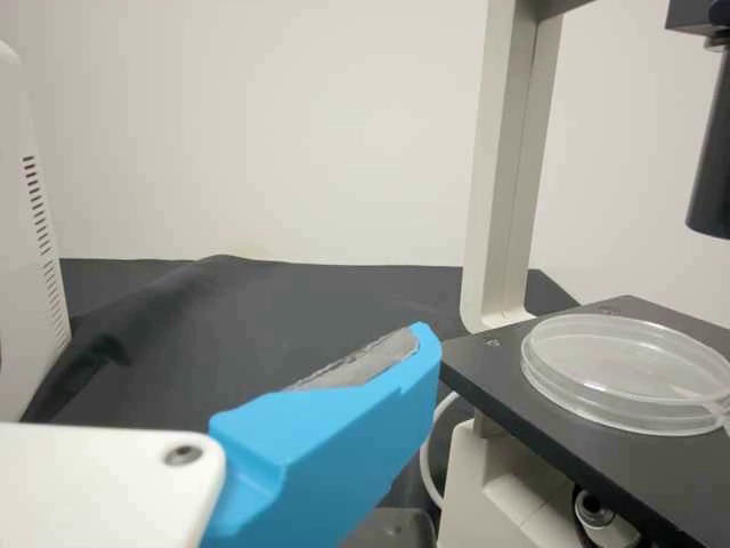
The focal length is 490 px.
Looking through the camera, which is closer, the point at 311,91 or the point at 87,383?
the point at 87,383

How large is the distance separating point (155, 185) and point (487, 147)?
2.922ft

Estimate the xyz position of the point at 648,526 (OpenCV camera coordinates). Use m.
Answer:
(0.094, 0.084, 0.167)

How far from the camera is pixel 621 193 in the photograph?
945 mm

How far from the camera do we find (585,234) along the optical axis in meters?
0.975

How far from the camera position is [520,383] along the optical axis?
0.240 metres

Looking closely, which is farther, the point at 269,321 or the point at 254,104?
the point at 254,104

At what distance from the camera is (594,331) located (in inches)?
11.63

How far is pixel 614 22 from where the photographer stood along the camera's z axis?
0.858m

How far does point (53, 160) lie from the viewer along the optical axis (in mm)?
1023

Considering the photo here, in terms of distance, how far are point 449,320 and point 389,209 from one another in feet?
1.078

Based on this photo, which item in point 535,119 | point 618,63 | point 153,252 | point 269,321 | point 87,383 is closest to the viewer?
point 535,119

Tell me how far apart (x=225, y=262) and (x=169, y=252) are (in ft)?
0.631

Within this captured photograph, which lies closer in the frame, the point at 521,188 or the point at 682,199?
the point at 521,188

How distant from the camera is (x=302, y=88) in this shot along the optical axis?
95.4cm

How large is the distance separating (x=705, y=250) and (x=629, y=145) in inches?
10.23

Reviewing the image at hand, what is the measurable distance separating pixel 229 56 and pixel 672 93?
2.629ft

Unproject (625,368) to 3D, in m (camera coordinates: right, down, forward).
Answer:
(0.130, 0.048, 0.252)

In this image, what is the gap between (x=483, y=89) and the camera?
0.993 ft

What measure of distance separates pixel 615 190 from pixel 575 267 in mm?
163

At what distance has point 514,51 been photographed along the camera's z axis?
28.4cm

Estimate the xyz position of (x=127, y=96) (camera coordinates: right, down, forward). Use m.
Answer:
(-0.464, -0.343, 0.977)

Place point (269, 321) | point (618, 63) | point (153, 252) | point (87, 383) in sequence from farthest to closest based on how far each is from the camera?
point (153, 252), point (618, 63), point (269, 321), point (87, 383)
